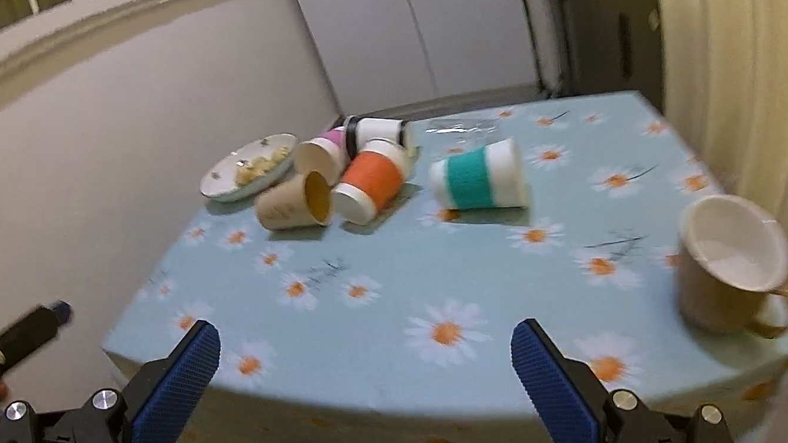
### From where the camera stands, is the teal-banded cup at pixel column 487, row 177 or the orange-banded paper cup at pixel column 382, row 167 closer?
teal-banded cup

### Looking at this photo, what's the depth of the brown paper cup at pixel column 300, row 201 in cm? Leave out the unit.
42

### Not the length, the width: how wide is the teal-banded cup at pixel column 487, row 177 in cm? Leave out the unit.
6

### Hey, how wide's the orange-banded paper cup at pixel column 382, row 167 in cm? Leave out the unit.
6

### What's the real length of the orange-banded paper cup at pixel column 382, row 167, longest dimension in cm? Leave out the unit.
11

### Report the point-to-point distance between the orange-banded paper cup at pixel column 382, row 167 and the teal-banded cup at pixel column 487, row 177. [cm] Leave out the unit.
13

